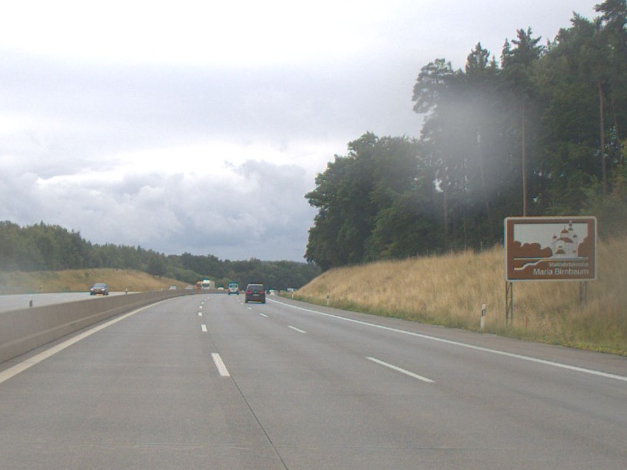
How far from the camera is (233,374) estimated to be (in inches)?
707

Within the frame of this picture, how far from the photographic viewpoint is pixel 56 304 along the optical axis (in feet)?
94.5

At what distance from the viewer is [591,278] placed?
4189 cm

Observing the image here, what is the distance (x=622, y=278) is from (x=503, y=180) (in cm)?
573

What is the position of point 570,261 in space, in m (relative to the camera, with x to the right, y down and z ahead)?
(10.01, 0.99, 41.71)

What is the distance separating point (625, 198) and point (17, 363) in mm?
61751

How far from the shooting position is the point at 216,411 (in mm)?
12567

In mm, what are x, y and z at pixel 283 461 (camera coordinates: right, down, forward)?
(-261, 1908, 9111)

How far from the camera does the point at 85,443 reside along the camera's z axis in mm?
9640

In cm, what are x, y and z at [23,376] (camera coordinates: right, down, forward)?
(-473, 219, 1650)

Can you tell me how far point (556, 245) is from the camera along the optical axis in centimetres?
4169

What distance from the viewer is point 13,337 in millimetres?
20779

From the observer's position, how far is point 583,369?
2066 centimetres

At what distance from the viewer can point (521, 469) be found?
9.09 metres
